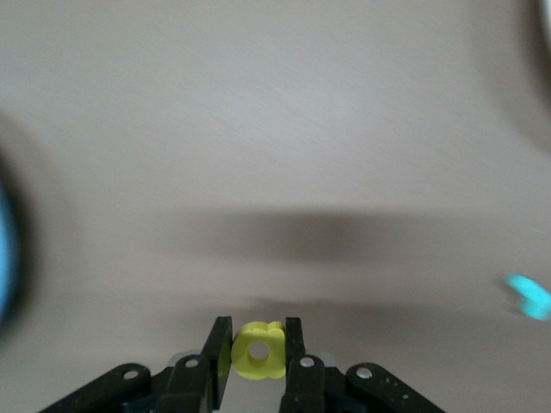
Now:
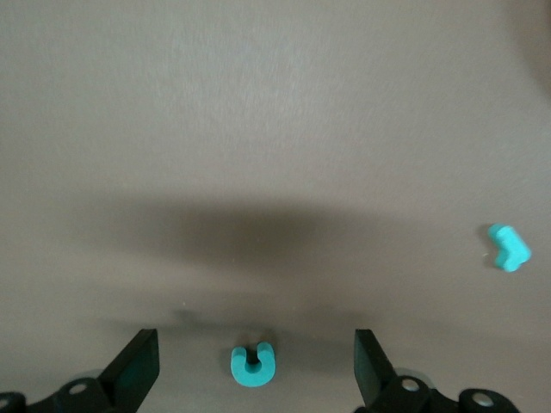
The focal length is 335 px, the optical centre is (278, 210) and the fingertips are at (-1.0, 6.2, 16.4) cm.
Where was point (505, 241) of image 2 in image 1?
[523, 290]
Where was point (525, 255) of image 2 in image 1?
[547, 301]
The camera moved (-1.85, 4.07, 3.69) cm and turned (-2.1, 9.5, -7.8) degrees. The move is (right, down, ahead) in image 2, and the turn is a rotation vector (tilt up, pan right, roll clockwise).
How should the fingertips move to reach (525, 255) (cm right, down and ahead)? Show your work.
Same point in image 1: (547, 301)
Lens distortion: small
Without the rotation = (547, 301) rotated by (2.1, -9.5, 7.8) degrees = (452, 307)
Parallax in x = 452 - 525 = -73 px
Pixels from centre = 452 - 278 = 174 px
Depth = (focal length * move right - pixels from centre * move ahead) / parallax = (335 * (-1.85) - 174 * 3.69) / (-73) = (-619.75 - 642.06) / (-73) = -1261.81 / (-73) = 17.3 cm
Right of the camera ~ 13.0 cm
Down from the camera ~ 2.3 cm
Offset = (right, down, depth) - fingertips = (13.0, 2.3, 17.3) - (-1.0, 6.2, 16.4) = (14.0, -3.9, 0.9) cm
Would closing now pinch that exact spot? no
